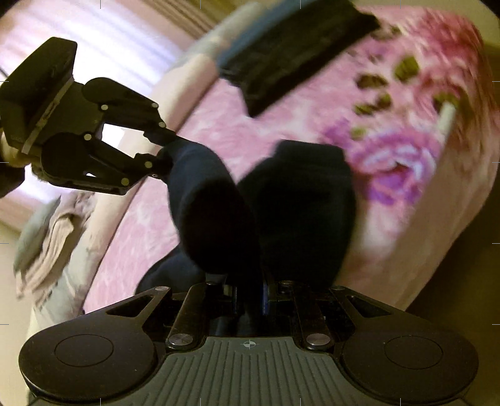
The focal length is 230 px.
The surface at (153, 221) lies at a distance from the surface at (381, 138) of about 518 mm.
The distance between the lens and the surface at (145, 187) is 692 mm.
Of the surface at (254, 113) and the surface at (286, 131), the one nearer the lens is the surface at (286, 131).
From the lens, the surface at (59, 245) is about 783 mm away.
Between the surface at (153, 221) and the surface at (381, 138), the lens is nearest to the surface at (381, 138).
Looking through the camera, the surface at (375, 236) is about 194 mm away.
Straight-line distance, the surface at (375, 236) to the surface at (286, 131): 213 mm.
